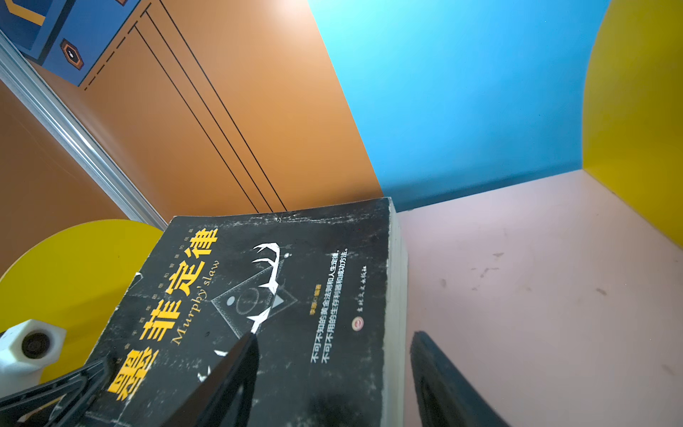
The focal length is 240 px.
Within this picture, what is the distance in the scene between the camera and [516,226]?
0.549 ft

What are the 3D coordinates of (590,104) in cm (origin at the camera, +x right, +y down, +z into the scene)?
(16.6, -6.3, 15.5)

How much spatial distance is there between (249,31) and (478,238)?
1.218 ft

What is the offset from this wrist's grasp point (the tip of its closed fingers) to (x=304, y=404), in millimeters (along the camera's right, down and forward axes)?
(-12, 34, 15)

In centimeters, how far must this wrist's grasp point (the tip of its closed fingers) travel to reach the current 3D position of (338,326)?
3.3

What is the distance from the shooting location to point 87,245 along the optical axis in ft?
0.955

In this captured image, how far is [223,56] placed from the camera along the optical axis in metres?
0.364

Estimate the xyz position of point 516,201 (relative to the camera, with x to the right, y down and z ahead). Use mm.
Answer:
(142, -4, 186)

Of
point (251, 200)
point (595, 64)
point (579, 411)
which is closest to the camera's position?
point (579, 411)

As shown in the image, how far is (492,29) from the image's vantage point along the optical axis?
0.257 m

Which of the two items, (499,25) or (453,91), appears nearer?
(499,25)

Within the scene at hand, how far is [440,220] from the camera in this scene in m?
0.208

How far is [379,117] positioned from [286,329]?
11.44 inches

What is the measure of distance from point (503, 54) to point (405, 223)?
0.701ft

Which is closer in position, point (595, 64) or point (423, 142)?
point (595, 64)

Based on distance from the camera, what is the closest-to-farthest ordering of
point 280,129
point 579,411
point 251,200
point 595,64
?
point 579,411
point 595,64
point 280,129
point 251,200

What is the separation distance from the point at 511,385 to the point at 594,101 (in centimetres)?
16.7

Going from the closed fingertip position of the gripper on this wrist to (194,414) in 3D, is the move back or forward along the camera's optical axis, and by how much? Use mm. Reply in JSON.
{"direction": "back", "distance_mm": 36}

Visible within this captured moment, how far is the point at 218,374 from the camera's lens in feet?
0.234

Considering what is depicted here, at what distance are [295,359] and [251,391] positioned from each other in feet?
0.129

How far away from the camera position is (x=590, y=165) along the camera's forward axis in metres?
0.170

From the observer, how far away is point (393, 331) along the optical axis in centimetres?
12.6

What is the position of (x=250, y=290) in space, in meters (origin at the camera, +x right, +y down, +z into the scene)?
(-0.056, 0.052, 0.161)

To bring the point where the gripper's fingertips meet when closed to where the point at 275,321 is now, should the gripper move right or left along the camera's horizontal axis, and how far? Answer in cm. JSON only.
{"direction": "left", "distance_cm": 3.3}

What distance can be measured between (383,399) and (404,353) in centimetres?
3.7

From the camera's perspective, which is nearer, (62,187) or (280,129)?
(280,129)

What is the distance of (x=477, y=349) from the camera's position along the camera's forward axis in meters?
0.120
